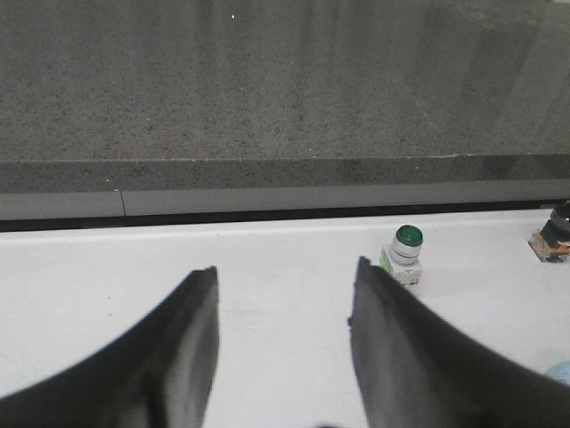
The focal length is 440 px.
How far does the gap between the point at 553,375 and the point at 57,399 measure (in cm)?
42.3

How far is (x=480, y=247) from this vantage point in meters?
0.517

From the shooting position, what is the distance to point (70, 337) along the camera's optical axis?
0.397m

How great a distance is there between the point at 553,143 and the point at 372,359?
20.93 inches

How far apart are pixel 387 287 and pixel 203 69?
1.895 feet

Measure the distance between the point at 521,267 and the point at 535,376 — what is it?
48.7cm

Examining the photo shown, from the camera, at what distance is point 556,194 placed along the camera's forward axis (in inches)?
22.71

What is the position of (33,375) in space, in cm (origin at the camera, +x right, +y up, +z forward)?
(-21.1, -15.2, 36.8)

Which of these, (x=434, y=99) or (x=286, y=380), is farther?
(x=434, y=99)

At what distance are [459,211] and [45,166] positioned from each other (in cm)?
48.2

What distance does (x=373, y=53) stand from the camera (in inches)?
28.02

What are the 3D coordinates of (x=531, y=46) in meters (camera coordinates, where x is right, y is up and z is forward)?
(0.430, 0.258, 0.772)

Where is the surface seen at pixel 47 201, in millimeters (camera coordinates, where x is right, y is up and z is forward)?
(-253, -8, 467)

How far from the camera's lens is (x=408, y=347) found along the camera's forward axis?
8.1 centimetres

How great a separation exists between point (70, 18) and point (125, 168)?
1.401 ft

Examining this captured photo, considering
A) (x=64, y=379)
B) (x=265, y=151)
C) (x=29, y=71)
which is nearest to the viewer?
(x=64, y=379)

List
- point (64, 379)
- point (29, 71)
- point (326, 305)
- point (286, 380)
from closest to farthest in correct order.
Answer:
point (64, 379) → point (286, 380) → point (326, 305) → point (29, 71)

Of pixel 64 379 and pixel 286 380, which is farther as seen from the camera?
pixel 286 380

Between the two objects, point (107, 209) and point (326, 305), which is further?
point (107, 209)

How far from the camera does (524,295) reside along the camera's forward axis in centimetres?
46.5

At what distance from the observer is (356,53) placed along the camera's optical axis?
71.1 cm

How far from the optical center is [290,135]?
50.4 cm

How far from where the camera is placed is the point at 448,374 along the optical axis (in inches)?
2.68
